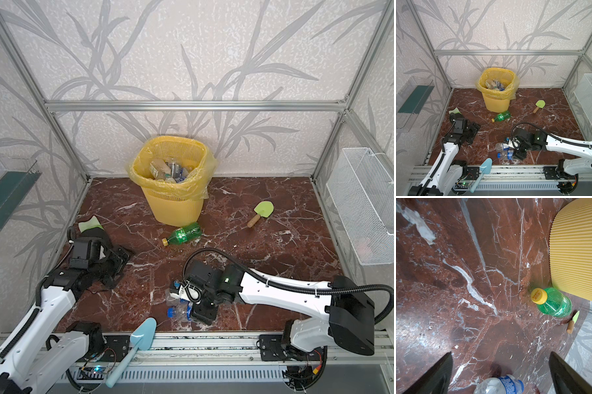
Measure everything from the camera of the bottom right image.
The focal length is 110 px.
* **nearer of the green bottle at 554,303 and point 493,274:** Point 493,274.
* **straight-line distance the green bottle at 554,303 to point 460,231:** 217 mm.
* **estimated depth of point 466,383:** 216 mm.
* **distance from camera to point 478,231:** 151 mm.
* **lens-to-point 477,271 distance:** 166 mm.
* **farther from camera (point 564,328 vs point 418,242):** Point 564,328.
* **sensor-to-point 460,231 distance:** 138 mm.
